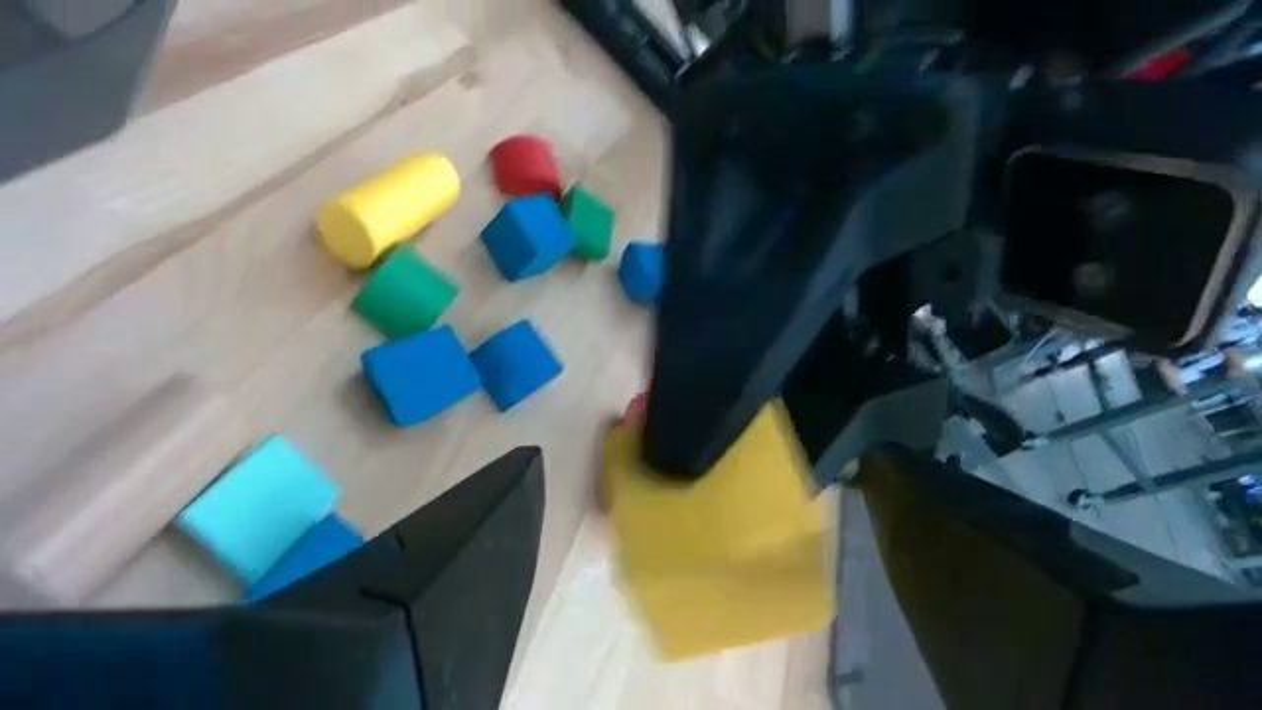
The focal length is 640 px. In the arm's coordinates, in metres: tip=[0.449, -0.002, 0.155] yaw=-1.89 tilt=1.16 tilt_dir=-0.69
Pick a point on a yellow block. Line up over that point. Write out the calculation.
Yellow block: pixel (724, 561)
Going straight down, the gripper lands at: (698, 466)
Error right in the picture ~ -0.001 m
Error up in the picture ~ -0.018 m
Picture right, in the arm's axes = (cos(yaw), sin(yaw)) = (cos(-1.89), sin(-1.89)) = (-0.314, -0.949)
Picture up, in the arm's axes = (-sin(yaw), cos(yaw)) = (0.949, -0.314)
Move = error right * picture right + error up * picture up = -0.001 * (-0.314, -0.949) + (-0.018) * (0.949, -0.314) = (-0.017, 0.007) m
Target = tip + move = (0.449, -0.002) + (-0.017, 0.007) = (0.432, 0.005) m
Distance to move = sqrt((-0.017)**2 + 0.007**2) = 0.018 m
Lined up to begin with (within 0.02 m)? 0.018 < 0.02, so yes
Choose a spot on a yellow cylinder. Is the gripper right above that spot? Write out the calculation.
Yellow cylinder: pixel (383, 210)
Going straight down, the gripper lands at: (698, 466)
Error right in the picture ~ -0.043 m
Error up in the picture ~ 0.153 m
Picture right, in the arm's axes = (cos(yaw), sin(yaw)) = (cos(-1.89), sin(-1.89)) = (-0.314, -0.949)
Picture up, in the arm's axes = (-sin(yaw), cos(yaw)) = (0.949, -0.314)
Move = error right * picture right + error up * picture up = -0.043 * (-0.314, -0.949) + 0.153 * (0.949, -0.314) = (0.159, -0.007) m
Target = tip + move = (0.449, -0.002) + (0.159, -0.007) = (0.608, -0.009) m
Distance to move = sqrt(0.159**2 + (-0.007)**2) = 0.159 m
Lined up (within 0.02 m)? 0.159 >= 0.02, so no
